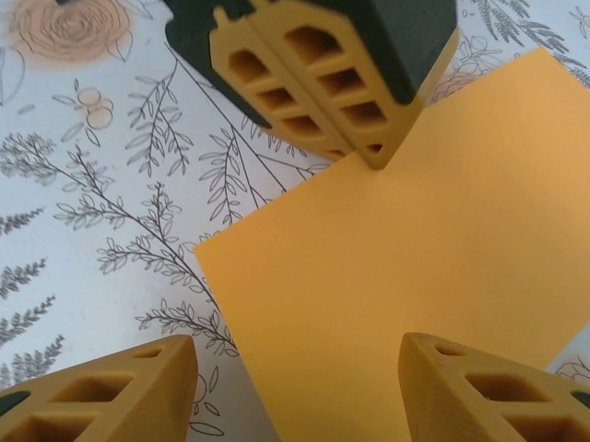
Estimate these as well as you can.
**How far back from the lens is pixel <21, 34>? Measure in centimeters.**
14 cm, roughly.

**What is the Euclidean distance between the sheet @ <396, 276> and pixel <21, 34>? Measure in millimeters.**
Somewhere around 172 mm.

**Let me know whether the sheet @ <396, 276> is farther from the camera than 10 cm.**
Yep

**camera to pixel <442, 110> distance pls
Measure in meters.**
It's roughly 0.15 m from the lens.

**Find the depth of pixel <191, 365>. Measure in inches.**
Maybe 4 in.

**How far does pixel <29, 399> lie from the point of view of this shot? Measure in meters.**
0.06 m.

